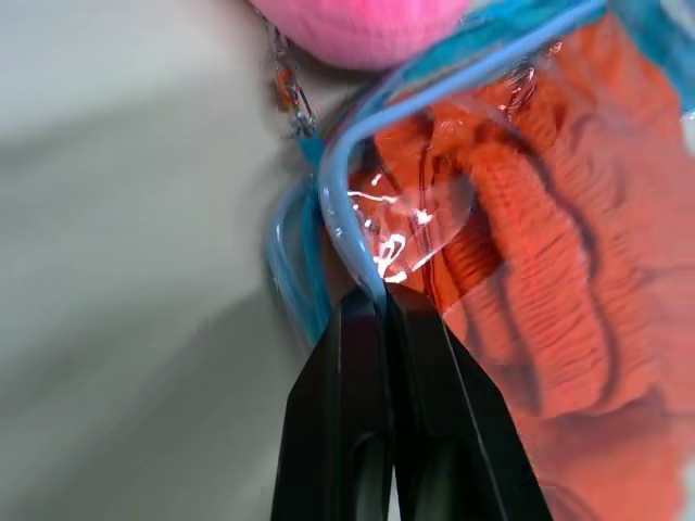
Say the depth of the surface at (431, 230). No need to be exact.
0.12 metres
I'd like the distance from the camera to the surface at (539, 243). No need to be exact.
0.13 metres
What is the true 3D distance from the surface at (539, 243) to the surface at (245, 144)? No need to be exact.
0.10 metres
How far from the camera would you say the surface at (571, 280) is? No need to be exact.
0.13 metres
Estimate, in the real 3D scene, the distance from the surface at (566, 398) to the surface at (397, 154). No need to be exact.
0.08 metres
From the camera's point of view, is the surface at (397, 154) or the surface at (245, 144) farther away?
the surface at (245, 144)
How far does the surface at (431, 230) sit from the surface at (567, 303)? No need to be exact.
0.05 metres
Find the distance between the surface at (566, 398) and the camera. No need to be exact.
0.12 metres
